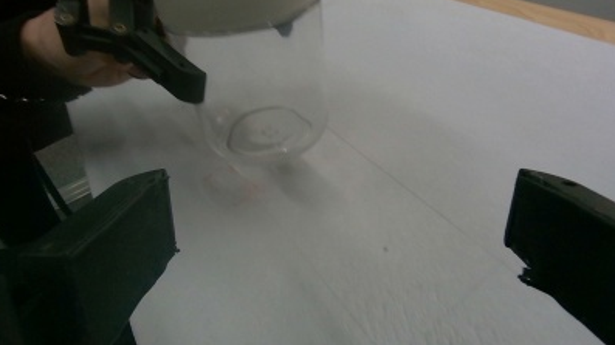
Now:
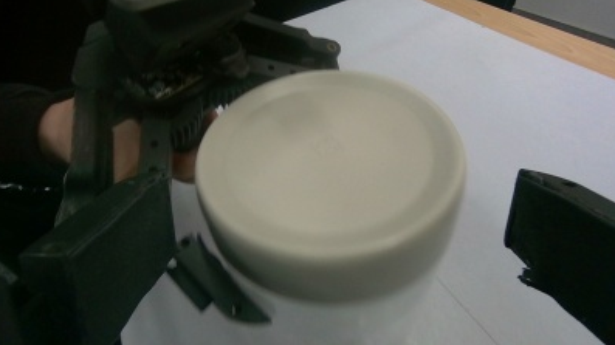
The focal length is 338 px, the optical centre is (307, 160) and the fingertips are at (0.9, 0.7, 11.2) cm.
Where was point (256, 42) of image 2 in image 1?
out of view
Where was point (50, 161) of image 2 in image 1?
[34, 61]
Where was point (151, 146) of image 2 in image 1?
out of view
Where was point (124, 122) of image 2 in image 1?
out of view
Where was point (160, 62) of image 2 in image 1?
out of view
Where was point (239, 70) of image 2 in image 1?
out of view
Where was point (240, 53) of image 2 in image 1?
out of view
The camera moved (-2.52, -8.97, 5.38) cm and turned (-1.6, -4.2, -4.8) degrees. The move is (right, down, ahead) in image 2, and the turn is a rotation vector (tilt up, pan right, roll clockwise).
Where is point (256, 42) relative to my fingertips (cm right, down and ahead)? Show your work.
In image 1: out of view, so can't triangulate
Depth ~ 15.7 cm
Right of the camera = (x - centre x) * depth / focal length = (256 - 307) * 15.7 / 338 = -2.4 cm
Down from the camera = (y - centre y) * depth / focal length = (42 - 160) * 15.7 / 338 = -5.5 cm
Offset = (right, down, depth) - fingertips = (-2.4, -5.5, 15.7) - (0.9, 0.7, 11.2) = (-3.3, -6.2, 4.5) cm
Between the fingers? no
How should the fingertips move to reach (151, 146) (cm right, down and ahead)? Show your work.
In image 1: out of view, so can't triangulate
Depth ~ 12.6 cm
Right of the camera = (x - centre x) * depth / focal length = (151 - 307) * 12.6 / 338 = -5.8 cm
Down from the camera = (y - centre y) * depth / focal length = (146 - 160) * 12.6 / 338 = -0.5 cm
Offset = (right, down, depth) - fingertips = (-5.8, -0.5, 12.6) - (0.9, 0.7, 11.2) = (-6.7, -1.2, 1.4) cm
Between the fingers? no
